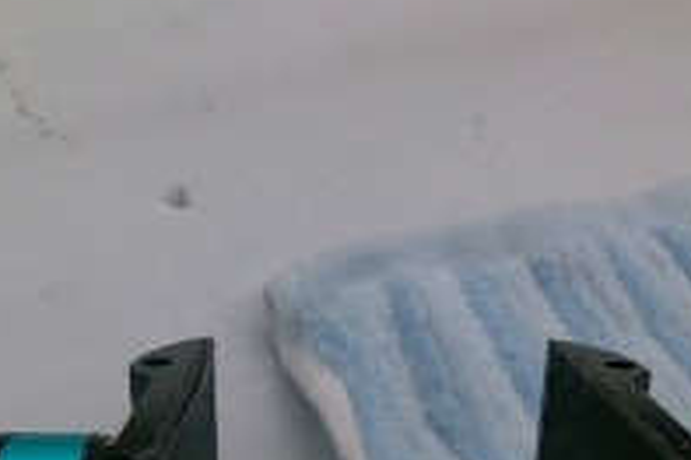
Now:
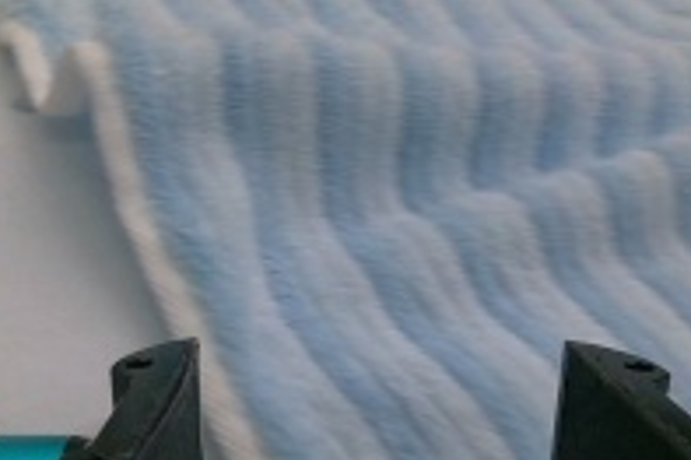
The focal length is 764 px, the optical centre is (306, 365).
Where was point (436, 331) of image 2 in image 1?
hidden
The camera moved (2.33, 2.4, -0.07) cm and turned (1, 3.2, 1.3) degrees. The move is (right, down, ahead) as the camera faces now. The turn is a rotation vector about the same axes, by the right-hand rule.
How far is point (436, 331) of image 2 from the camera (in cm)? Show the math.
Same point in image 1: hidden, so can't triangulate
Depth by eye ≈ 14.4 cm
